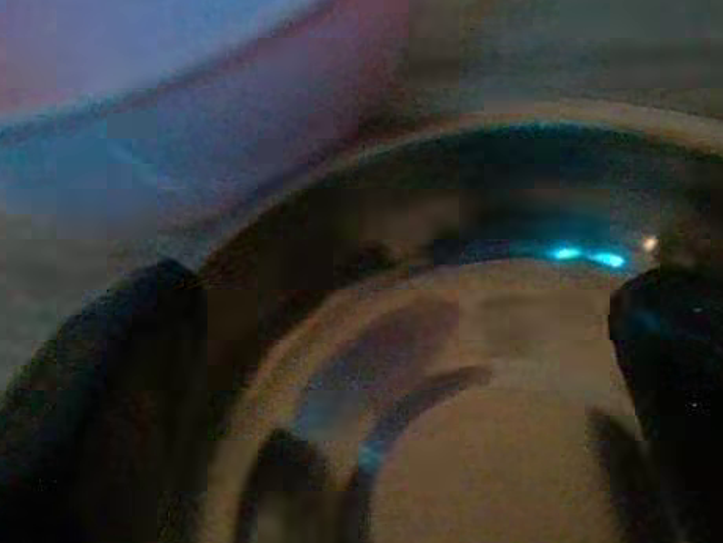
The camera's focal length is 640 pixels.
does the steel bowl at (516, 518) exceed 6.7 cm in distance from the camera
Answer yes or no.
Answer:
yes
Could you work out the distance between pixel (247, 384) and pixel (280, 241)? Round it.
Answer:
The segment joining pixel (247, 384) and pixel (280, 241) has a length of 3 cm.
Pixel (280, 241) is how far from the camera? Round it.
Answer:
The distance between the camera and pixel (280, 241) comes out to 12 cm.
Relative to the camera, is pixel (76, 351) nearer than pixel (294, 183)? Answer yes or no.
Answer:
yes
